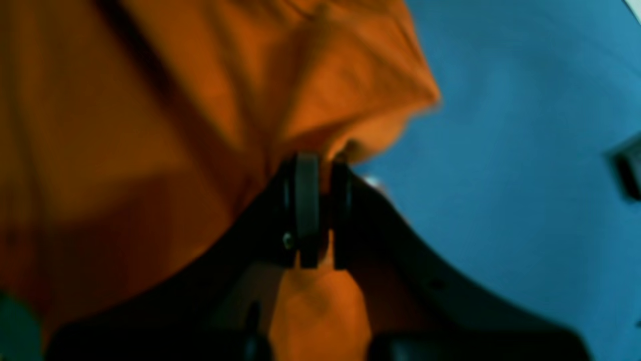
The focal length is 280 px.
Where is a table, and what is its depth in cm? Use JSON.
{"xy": [526, 151], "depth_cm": 19.2}
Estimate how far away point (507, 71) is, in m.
0.197
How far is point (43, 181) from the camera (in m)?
0.126
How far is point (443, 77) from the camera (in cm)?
19.5
